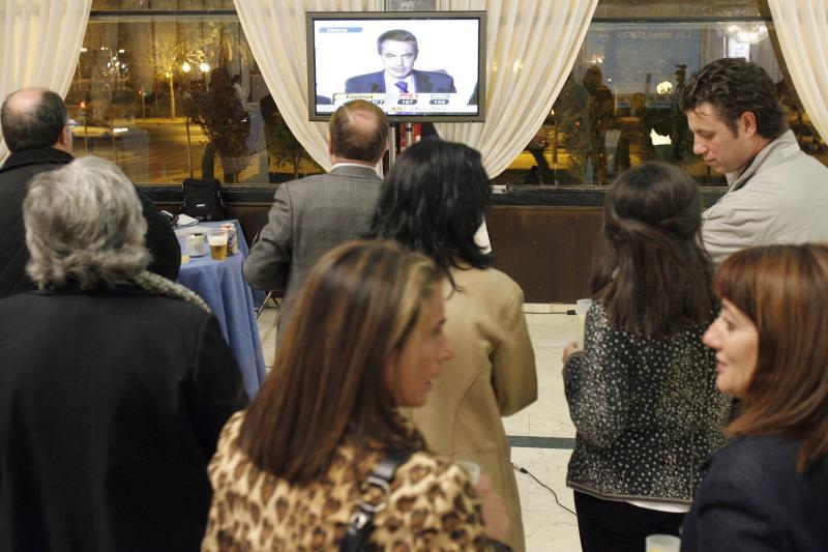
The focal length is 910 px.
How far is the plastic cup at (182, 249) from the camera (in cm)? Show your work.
Edge pixels: (179, 233), (185, 264)
Real size ≈ 16.2 cm
Size in pixels = √((185 - 179)² + (264 - 233)²) = 32 px
Depth = focal length · real size / size in pixels = 910 · 16.2 / 32 = 460.7 cm
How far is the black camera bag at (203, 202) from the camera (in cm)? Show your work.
Edge pixels: (203, 179), (203, 220)
Real size ≈ 29.0 cm
Size in pixels = 220 - 179 = 41 px
Depth = focal length · real size / size in pixels = 910 · 29.0 / 41 = 643.7 cm
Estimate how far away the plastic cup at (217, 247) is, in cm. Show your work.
Edge pixels: (217, 231), (217, 260)
Real size ≈ 14.3 cm
Size in pixels = 260 - 231 = 29 px
Depth = focal length · real size / size in pixels = 910 · 14.3 / 29 = 448.7 cm
